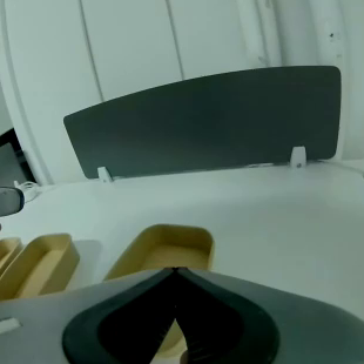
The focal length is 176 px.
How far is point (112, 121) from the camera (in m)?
0.482
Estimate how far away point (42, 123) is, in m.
0.681
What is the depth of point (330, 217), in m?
0.248
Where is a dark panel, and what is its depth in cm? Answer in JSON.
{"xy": [209, 129], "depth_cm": 43.4}
